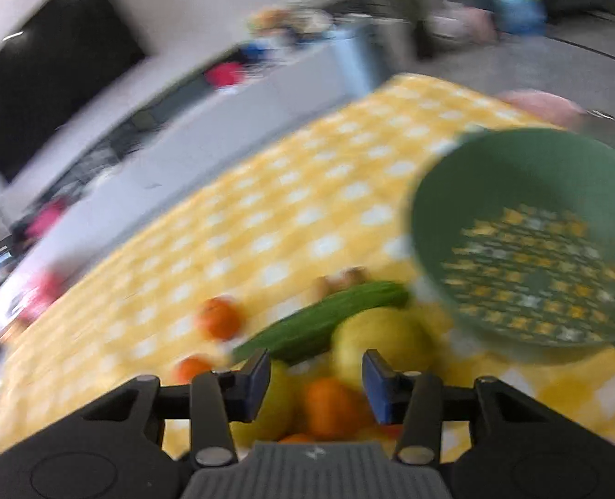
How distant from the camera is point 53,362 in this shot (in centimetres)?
45.4

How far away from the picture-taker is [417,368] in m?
0.192

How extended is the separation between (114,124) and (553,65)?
2.312m

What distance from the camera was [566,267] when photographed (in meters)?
0.221

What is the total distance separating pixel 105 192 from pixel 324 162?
1.543 meters

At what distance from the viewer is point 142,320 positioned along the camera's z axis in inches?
16.14

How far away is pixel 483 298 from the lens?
239mm

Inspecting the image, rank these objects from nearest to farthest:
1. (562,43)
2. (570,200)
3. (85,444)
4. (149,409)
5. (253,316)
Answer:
1. (85,444)
2. (149,409)
3. (570,200)
4. (253,316)
5. (562,43)

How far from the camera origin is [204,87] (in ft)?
5.534

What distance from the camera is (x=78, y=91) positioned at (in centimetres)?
136.6

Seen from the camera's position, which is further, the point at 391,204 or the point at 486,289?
the point at 391,204

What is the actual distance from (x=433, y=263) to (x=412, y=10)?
191.5 centimetres

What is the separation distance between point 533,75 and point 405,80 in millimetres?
1194

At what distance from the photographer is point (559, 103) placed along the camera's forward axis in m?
0.635

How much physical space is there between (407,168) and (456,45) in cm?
180.5

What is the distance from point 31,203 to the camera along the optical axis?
5.410 ft

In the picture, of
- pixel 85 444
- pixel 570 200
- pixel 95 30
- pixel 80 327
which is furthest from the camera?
pixel 95 30

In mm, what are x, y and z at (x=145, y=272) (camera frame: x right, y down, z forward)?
(-247, 31, 487)

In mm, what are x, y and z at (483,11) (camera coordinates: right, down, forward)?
(988, -1401, 1446)

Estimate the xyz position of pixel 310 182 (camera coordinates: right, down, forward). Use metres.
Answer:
(0.004, -0.087, 0.449)

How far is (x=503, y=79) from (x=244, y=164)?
4.558 ft

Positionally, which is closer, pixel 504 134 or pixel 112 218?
pixel 504 134

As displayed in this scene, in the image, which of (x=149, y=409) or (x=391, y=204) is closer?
(x=149, y=409)
